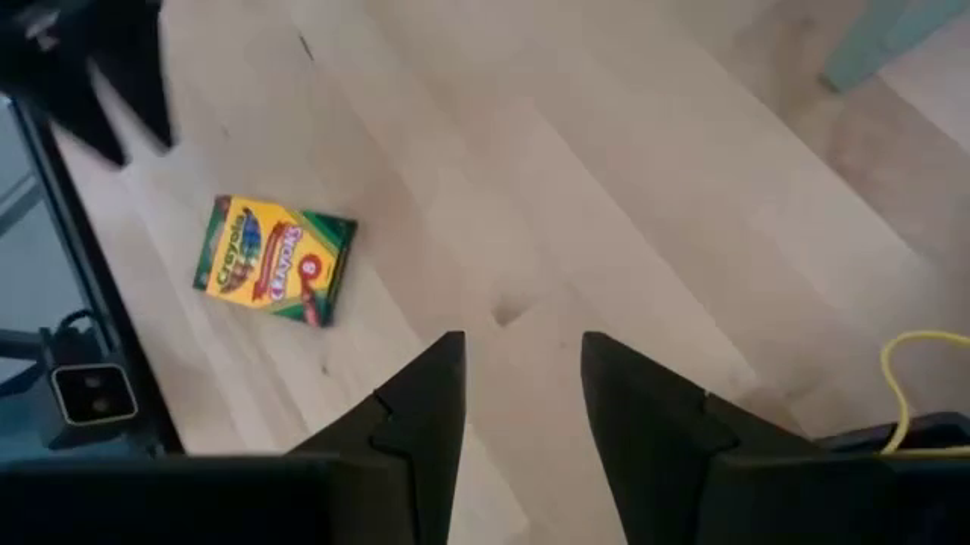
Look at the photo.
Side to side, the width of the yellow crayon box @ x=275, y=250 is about 7 centimeters.
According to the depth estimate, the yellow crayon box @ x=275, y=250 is 33 centimeters from the camera.
